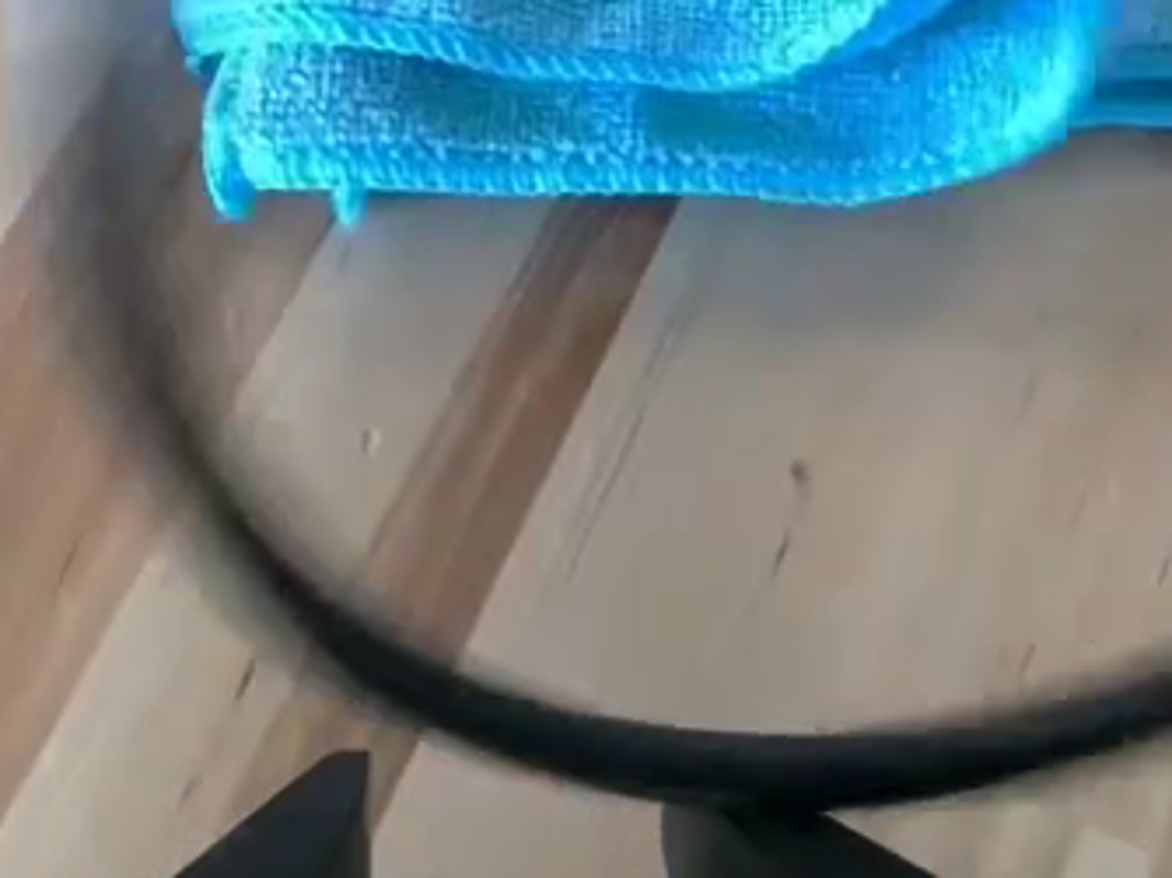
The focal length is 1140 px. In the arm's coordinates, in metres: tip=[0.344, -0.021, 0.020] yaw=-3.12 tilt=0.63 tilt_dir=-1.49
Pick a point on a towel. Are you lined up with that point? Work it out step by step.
Towel: at (634, 61)
Where the gripper would land if it went straight down: (526, 839)
Gap right in the image ≈ 0.015 m
Gap up in the image ≈ 0.097 m
Image right, in the arm's axes = (cos(yaw), sin(yaw)) = (cos(-3.12), sin(-3.12)) = (-1.000, -0.022)
Image up, in the arm's axes = (-sin(yaw), cos(yaw)) = (0.022, -1.000)
Move = gap right · image right + gap up · image up = 0.015 · (-1.000, -0.022) + 0.097 · (0.022, -1.000) = (-0.013, -0.097) m
New position = tip + move = (0.344, -0.021) + (-0.013, -0.097) = (0.331, -0.118) m
Length of the move = √((-0.013)² + (-0.097)²) = 0.098 m
Lined up (within 0.02 m)? 0.098 ≥ 0.02, so no
